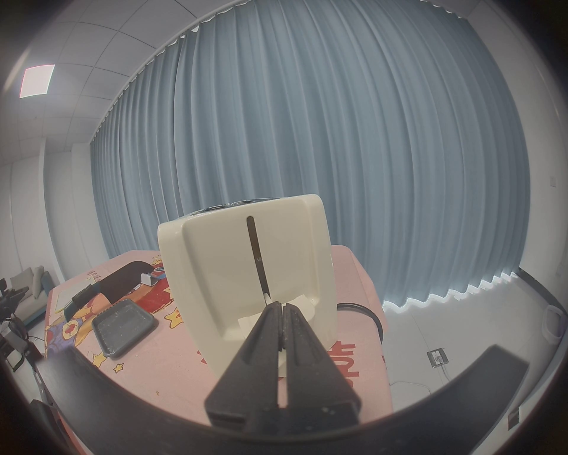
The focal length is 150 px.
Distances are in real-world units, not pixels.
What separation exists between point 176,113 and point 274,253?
150.1cm

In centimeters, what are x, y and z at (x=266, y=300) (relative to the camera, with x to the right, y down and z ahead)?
(-1.2, 5.0, 9.9)

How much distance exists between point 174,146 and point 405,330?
2.23 m

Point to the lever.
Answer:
(251, 320)

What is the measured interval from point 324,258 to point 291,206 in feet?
0.15

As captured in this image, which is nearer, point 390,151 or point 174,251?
point 174,251

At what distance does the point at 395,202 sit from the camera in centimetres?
77.9

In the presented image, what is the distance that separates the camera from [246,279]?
9.3 centimetres

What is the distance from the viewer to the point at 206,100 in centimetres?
85.8

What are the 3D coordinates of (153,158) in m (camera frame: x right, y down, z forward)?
(-1.222, -0.643, 1.090)

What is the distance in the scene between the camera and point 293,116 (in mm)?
803

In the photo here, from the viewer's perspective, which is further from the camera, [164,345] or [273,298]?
[164,345]

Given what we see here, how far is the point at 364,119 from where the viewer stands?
0.70 m

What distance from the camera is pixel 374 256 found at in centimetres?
90.5

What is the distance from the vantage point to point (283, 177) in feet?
2.88

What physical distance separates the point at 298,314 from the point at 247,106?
1121mm

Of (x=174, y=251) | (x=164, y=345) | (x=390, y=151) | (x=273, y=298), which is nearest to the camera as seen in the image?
(x=174, y=251)

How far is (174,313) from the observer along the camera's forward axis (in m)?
0.21
